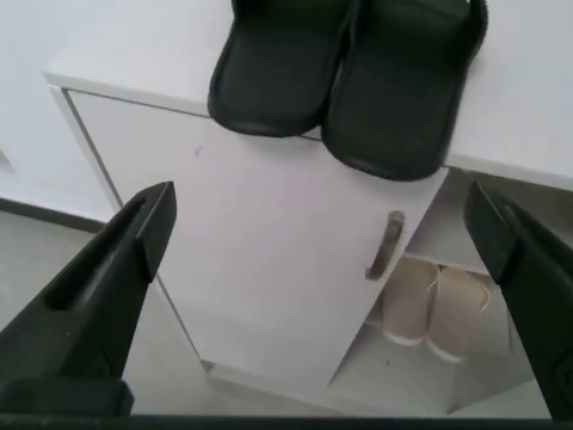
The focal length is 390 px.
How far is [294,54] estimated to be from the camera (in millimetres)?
287

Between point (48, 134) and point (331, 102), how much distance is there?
68.6 cm

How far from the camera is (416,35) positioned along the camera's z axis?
0.977ft

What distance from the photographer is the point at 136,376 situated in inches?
36.78

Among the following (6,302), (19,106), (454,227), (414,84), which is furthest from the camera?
(6,302)

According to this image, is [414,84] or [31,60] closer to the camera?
[414,84]

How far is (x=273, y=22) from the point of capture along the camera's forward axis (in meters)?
0.305

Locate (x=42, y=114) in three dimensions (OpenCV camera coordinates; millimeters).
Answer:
(-440, -182, 713)

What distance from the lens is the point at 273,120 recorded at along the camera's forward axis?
0.854 feet

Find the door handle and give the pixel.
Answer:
[392, 243]

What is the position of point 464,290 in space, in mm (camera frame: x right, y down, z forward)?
(299, 127, 646)

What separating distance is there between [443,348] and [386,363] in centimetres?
22.3

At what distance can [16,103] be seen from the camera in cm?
70.6

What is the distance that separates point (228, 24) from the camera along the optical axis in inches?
12.74

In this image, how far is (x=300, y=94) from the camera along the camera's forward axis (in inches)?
10.56

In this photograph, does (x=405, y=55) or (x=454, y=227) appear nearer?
(x=405, y=55)

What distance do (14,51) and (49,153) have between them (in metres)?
0.227

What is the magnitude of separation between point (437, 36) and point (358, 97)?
0.296 feet
